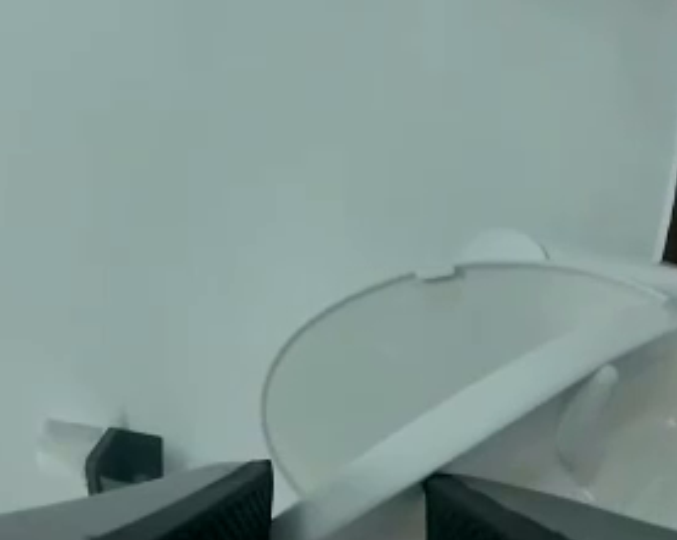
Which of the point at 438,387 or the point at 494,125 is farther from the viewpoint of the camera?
the point at 494,125

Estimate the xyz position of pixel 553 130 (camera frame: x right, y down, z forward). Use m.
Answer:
(0.364, -0.242, 0.563)

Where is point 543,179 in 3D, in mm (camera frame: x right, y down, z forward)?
(347, -157, 575)

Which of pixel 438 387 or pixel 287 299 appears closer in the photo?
pixel 438 387

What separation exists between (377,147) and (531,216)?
0.286 meters

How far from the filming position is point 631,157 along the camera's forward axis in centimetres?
58.4

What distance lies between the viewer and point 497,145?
1.832 ft

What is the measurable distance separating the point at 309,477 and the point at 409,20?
63.2 centimetres

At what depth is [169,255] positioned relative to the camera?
0.540 metres

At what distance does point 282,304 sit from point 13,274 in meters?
0.471

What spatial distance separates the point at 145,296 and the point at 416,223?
0.440 m

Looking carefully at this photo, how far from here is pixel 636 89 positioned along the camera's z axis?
1.843 feet

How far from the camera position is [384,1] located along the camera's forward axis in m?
0.506

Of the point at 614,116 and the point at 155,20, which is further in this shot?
the point at 614,116

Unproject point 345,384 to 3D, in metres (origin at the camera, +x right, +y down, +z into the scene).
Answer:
(0.006, 0.098, 0.308)

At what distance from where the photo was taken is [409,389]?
300mm

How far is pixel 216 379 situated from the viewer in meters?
0.580

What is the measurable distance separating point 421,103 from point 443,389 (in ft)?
1.421

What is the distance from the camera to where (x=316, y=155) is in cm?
53.8

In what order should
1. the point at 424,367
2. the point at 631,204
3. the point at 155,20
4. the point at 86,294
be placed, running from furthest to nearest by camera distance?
the point at 631,204
the point at 86,294
the point at 155,20
the point at 424,367

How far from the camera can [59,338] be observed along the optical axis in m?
0.542

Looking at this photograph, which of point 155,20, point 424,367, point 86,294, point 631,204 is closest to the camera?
point 424,367

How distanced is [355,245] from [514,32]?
0.448 metres
